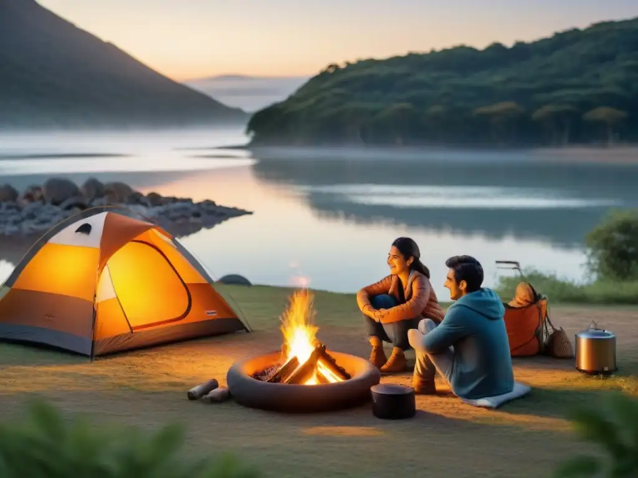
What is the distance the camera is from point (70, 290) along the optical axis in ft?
23.2

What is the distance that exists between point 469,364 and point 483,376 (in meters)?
0.15

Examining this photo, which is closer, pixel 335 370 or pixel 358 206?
pixel 335 370

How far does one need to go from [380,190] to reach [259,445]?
47.9 metres

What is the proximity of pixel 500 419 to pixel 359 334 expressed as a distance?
2911 mm

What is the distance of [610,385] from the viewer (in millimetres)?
5859

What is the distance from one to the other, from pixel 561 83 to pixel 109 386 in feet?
153

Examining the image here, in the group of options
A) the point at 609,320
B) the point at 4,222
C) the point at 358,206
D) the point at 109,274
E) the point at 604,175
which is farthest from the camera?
the point at 604,175

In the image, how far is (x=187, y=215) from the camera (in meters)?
30.6

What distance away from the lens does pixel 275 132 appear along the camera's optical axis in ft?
176

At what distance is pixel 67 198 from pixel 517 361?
77.4 feet

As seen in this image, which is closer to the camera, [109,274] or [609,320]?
[109,274]

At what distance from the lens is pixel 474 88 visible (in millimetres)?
49188

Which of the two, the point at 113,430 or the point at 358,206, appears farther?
the point at 358,206

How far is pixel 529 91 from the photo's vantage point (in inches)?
1914

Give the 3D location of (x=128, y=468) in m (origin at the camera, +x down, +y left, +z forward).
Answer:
(0.36, 0.29, 1.29)

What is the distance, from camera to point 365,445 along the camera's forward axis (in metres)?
4.56

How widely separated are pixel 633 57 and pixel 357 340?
44.1 metres

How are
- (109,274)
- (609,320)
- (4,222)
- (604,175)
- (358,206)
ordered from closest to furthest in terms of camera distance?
(109,274) < (609,320) < (4,222) < (358,206) < (604,175)

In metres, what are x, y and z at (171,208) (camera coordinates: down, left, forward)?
(-1.13, 5.39, 30.38)

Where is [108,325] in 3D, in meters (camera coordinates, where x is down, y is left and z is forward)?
(0.73, 1.77, 6.98)

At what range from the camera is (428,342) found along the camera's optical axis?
518 centimetres

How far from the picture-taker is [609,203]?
42594mm
